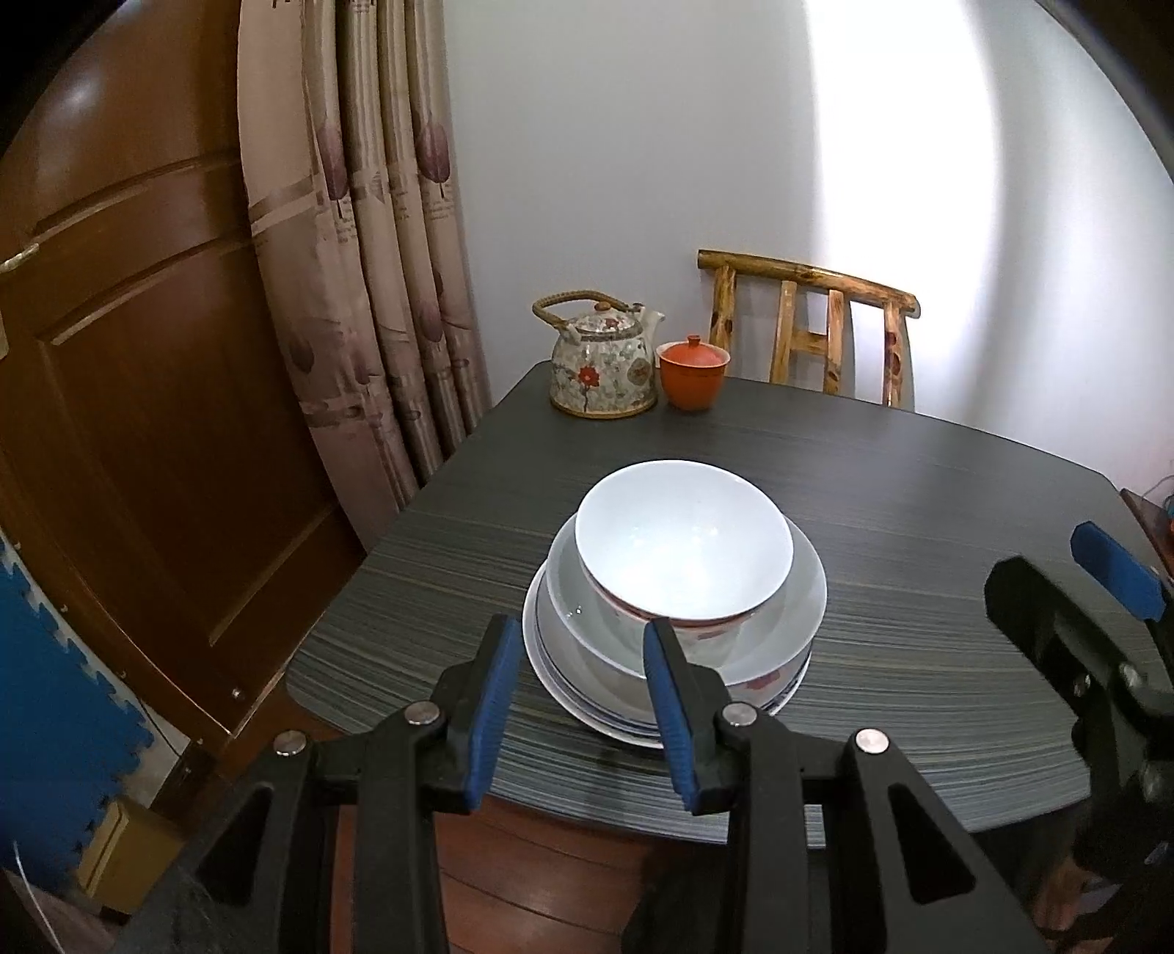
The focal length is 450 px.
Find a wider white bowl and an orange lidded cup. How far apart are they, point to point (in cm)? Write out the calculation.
Wider white bowl: pixel (804, 610), depth ≈ 20.8 cm
Orange lidded cup: pixel (692, 375), depth ≈ 48.6 cm
Gap across the image ≈ 20.1 cm
Depth gap = 48.6 - 20.8 = 27.8 cm
Total distance = √(gap across the image² + depth gap²) = √(20.1² + 27.8²) = 34.3 cm
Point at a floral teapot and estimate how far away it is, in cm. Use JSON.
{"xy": [604, 364], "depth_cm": 48.5}
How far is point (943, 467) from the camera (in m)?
0.43
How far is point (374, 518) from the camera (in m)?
0.90
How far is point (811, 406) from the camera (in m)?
0.55
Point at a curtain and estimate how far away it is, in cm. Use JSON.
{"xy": [382, 257], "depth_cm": 64.5}
